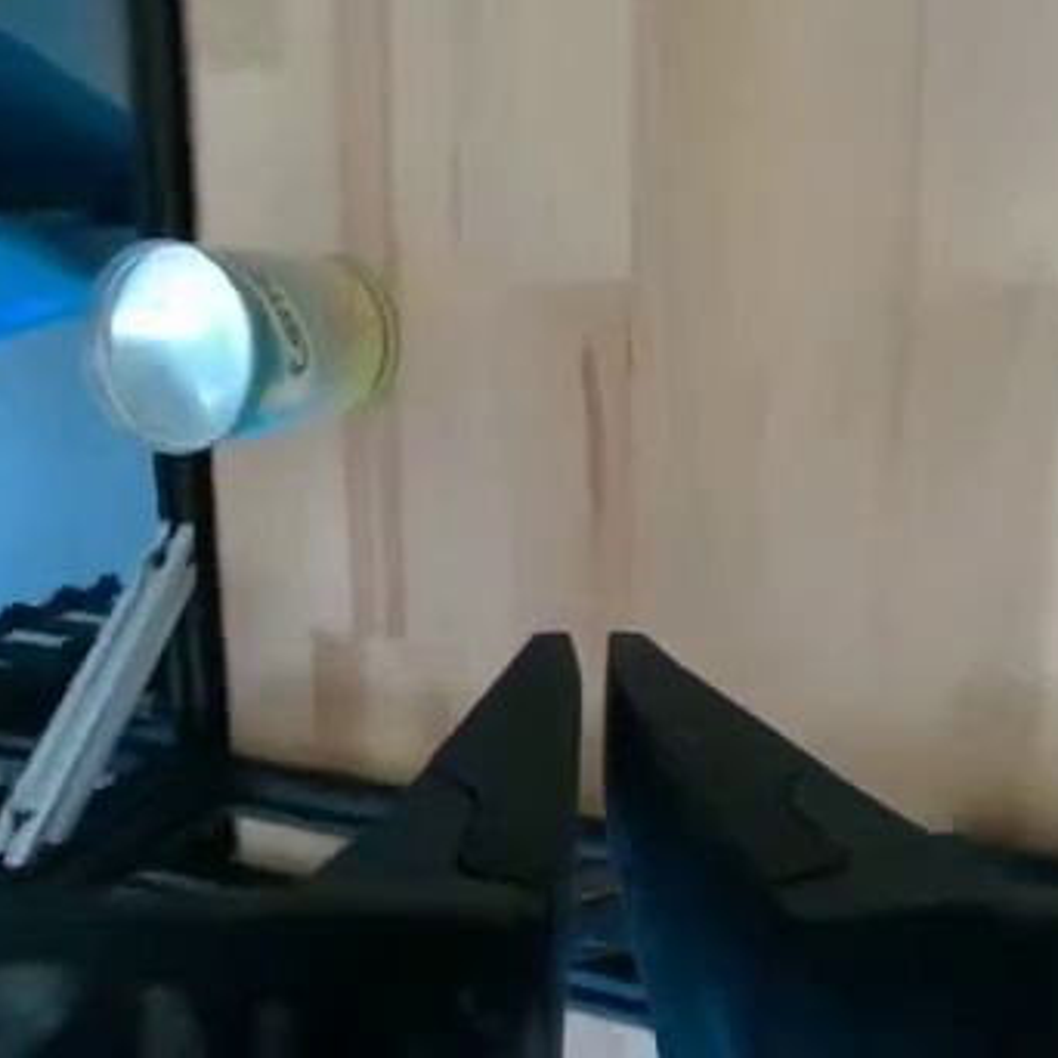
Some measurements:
- Estimate the physical length of the silver-topped can at 242,341 from the picture.
- 11.2 centimeters
- Is the silver-topped can at 242,341 small enough across to fit a 3 centimeters opening?
- no
- Estimate the distance between the camera and the silver lid at 174,329.
- 31.5 centimeters
